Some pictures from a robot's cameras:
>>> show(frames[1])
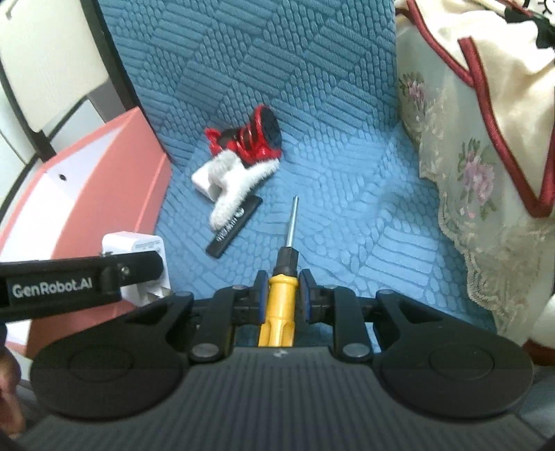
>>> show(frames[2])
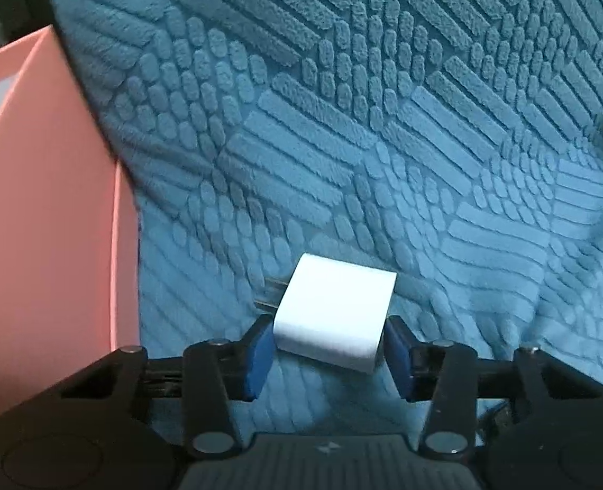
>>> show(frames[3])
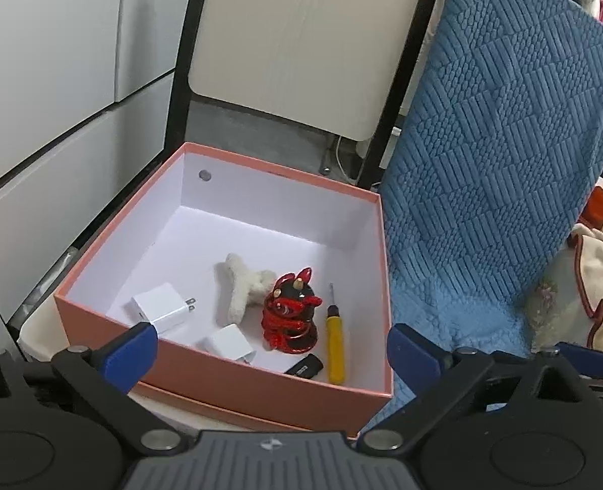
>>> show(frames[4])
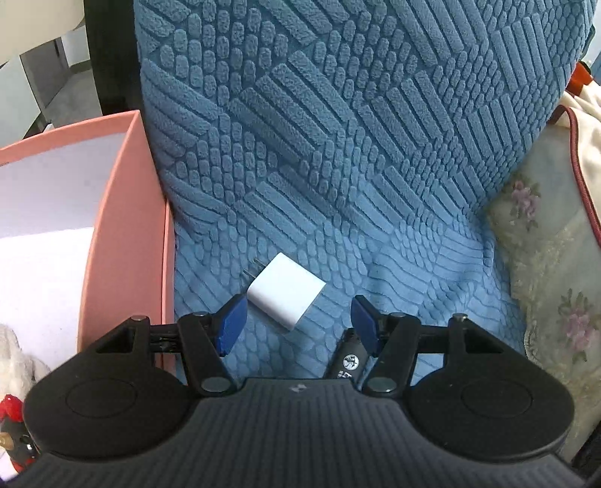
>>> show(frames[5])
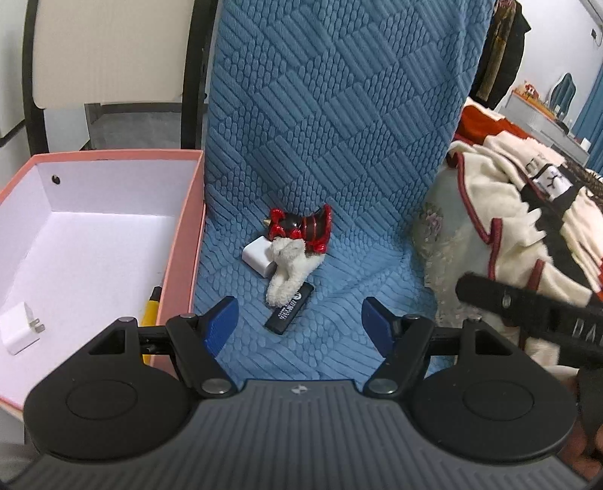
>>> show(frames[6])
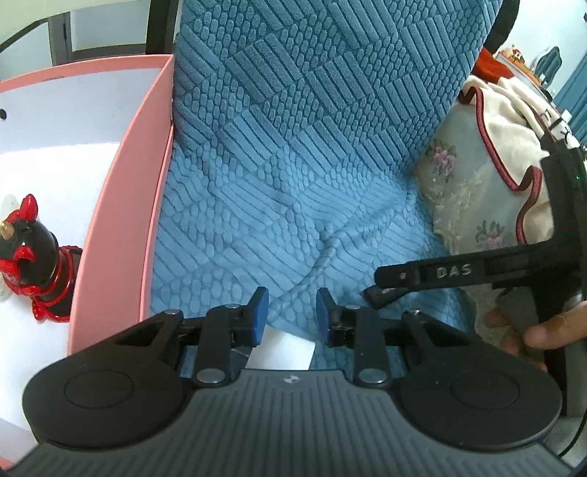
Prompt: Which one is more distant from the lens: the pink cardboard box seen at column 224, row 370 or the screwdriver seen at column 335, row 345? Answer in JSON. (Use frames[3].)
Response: {"result": "screwdriver"}

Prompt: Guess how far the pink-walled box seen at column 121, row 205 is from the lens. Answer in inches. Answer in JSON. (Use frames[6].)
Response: {"result_in": 5.4}

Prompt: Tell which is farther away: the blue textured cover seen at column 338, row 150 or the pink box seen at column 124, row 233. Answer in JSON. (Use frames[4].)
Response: {"result": "blue textured cover"}

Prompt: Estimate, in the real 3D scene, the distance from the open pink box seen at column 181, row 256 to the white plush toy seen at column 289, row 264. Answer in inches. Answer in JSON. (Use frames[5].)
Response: {"result_in": 5.7}

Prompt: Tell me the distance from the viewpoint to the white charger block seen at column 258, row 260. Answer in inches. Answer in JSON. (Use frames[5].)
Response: {"result_in": 14.7}

